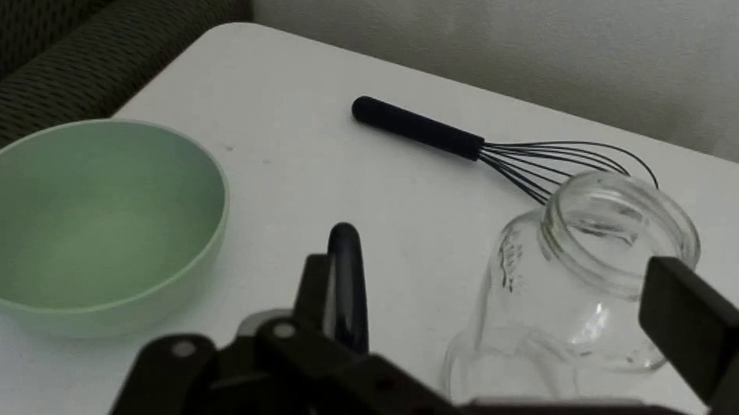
Does the whisk at <425, 128> lie beyond 30 cm of the camera? True or false? true
Which object, point <175, 411> or point <308, 145>, has more distance to the camera? Tell me briefly. As for point <175, 411> and point <308, 145>, the farther away is point <308, 145>.
Estimate the true distance between point <308, 145> and the whisk at <425, 128>. Tell me briefly. From point <308, 145> to the whisk at <425, 128> it is 10.3 cm.
From where the camera is, is point <641, 35> the more distant one compared to point <57, 347>? True or false? true
Which has the larger depth value, point <334, 276> or point <132, 265>? Tell me briefly. Of point <334, 276> and point <132, 265>, the one farther from the camera is point <132, 265>.
Work out how far point <268, 335> is from the camera's viewpoint. Tell me briefly. Seen from the camera, point <268, 335> lies at a depth of 11.3 cm.
